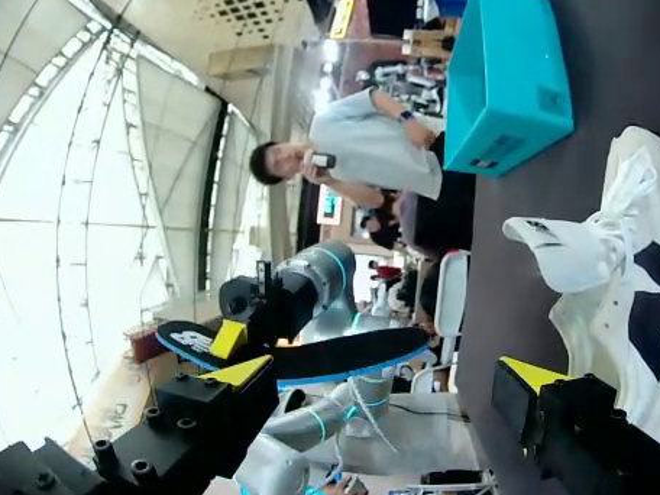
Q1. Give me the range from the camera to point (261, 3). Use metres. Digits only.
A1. 4.66

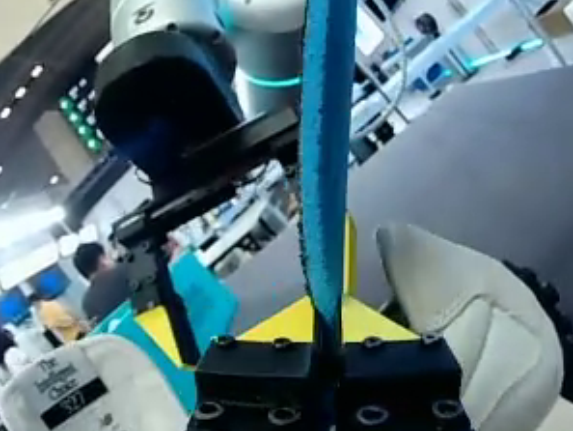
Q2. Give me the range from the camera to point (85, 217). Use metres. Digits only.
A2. 6.34

